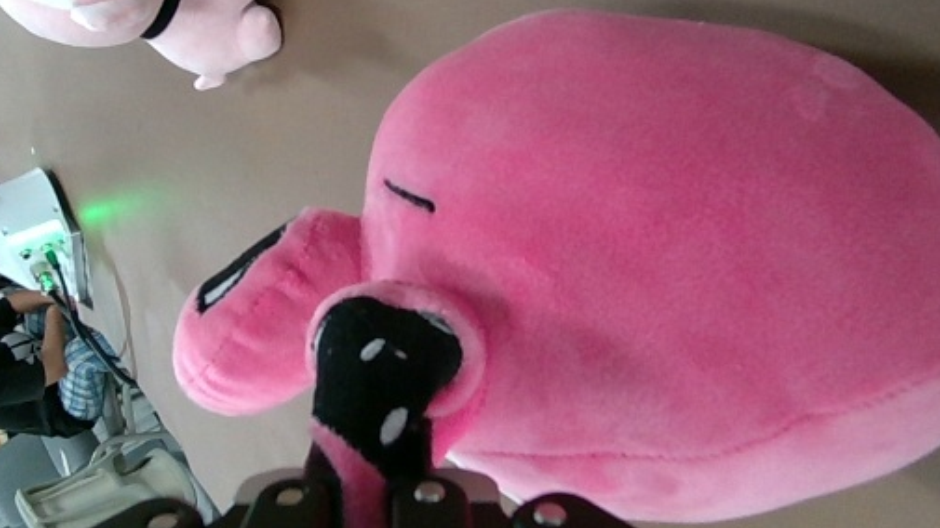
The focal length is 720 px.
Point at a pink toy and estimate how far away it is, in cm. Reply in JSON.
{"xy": [684, 268], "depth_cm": 16.0}
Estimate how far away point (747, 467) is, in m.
0.17
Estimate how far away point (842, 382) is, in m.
0.16
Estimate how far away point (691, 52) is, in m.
0.19
